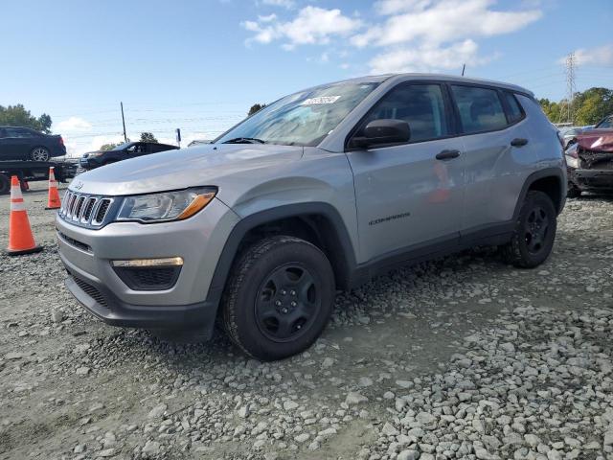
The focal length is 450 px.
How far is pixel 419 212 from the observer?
323 cm

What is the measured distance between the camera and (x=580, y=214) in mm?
6980

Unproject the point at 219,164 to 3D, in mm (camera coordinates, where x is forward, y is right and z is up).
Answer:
(2547, -490, 371)

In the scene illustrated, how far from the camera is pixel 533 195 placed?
4.26m

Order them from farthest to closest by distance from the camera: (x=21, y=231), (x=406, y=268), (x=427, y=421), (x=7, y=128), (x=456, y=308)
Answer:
(x=7, y=128) → (x=21, y=231) → (x=406, y=268) → (x=456, y=308) → (x=427, y=421)

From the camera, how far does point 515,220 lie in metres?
4.03

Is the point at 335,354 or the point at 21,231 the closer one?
the point at 335,354

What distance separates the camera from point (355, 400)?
2.31 m

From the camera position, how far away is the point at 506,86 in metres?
4.30

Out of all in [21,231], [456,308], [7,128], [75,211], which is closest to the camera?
[75,211]

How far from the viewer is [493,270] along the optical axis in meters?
4.29

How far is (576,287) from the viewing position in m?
3.79

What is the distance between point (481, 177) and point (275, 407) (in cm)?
249

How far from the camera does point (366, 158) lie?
294 centimetres

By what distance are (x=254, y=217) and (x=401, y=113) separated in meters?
1.56

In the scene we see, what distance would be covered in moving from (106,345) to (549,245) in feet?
13.2

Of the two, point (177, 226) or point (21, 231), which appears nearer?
point (177, 226)

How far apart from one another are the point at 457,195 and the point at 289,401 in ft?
6.76

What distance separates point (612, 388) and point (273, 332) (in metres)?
1.81

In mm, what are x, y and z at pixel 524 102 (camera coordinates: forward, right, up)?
(4367, 2111, 1239)

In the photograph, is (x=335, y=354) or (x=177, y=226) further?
(x=335, y=354)

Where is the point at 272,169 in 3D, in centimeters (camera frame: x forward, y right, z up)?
(258, -19, 35)

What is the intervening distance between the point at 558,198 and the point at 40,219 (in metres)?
8.38
